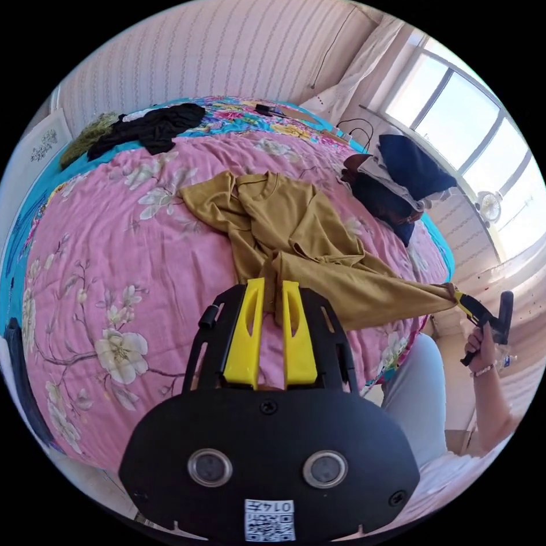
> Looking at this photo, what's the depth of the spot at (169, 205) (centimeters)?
31.4 cm
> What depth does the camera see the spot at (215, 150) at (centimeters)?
42.2 cm
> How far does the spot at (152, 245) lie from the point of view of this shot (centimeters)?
26.2 cm
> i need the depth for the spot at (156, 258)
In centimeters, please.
25.3 cm
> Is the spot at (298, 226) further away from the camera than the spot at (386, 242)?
no
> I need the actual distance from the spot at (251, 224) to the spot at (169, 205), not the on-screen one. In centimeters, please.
20.3 cm
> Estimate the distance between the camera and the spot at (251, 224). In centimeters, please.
33.2 cm
